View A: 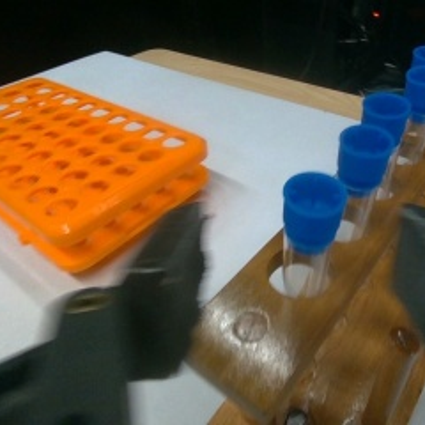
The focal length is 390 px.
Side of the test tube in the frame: right.
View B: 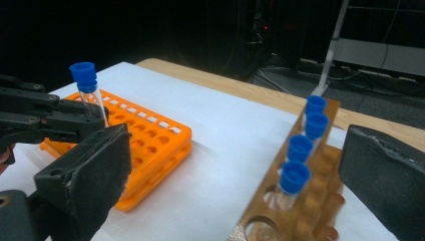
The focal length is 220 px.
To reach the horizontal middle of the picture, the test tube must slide right.
